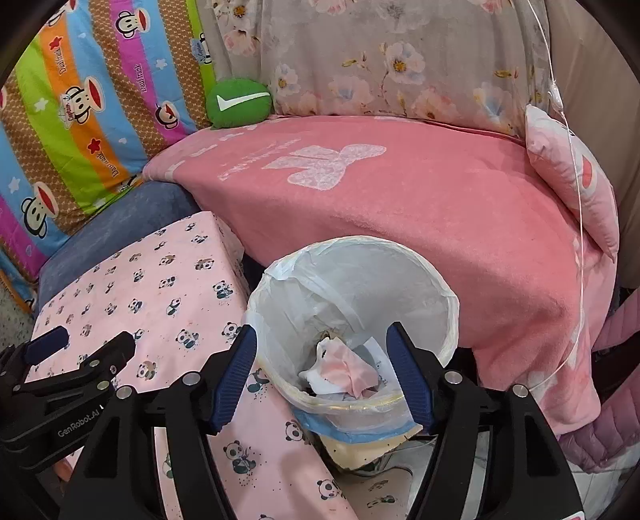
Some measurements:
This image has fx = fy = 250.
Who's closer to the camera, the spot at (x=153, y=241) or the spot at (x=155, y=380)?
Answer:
spot at (x=155, y=380)
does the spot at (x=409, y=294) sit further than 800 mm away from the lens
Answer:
No
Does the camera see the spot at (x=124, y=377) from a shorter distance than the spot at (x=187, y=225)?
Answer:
Yes
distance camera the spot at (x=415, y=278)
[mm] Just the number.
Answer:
331
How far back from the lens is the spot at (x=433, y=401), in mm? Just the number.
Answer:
67
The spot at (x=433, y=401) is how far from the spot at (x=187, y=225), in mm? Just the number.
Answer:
559
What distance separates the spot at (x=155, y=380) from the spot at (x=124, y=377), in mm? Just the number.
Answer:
65
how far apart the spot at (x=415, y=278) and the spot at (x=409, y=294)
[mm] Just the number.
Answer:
35
